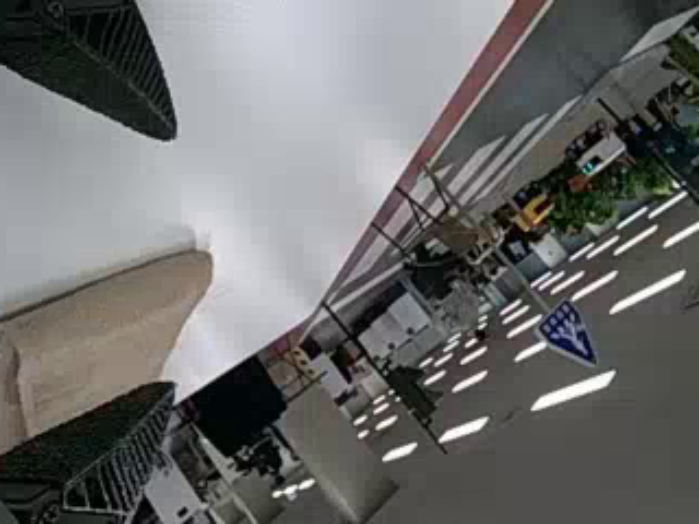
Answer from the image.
Find the depth of the towel at x=110, y=322. Tell me briefly.
Around 40 cm.
Estimate the camera's range to the surface at x=636, y=315. Answer in a sentence.
It's roughly 565 cm from the lens.
Give me the range from the camera to the surface at x=538, y=420. Tell me briefly.
529 cm, roughly.
Camera distance of the surface at x=36, y=236? Answer in a sentence.
It's about 30 cm away.
Determine whether the surface at x=208, y=197 is positioned at a distance of less than 50 cm from the camera. Yes or no?
yes
What's the camera depth reading for the surface at x=320, y=446? Tell me briefly.
Looks like 645 cm.
Estimate how far from the lens the surface at x=564, y=398 is. Answer in a sentence.
The depth is 522 cm.
Please tell me the depth of the surface at x=486, y=105 as seen from the camera. Tell me briefly.
Close to 356 cm.
